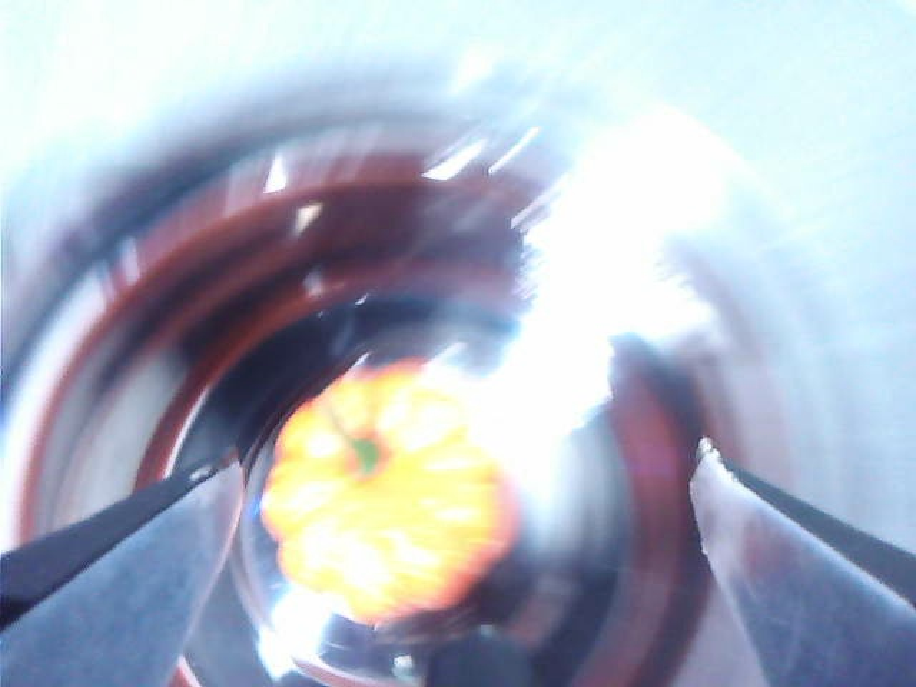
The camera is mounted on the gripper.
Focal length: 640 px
Question: Does the orange pumpkin near (384, 495) lie closer than 12 cm to the tips of the claw? (Y/N)
Answer: Y.

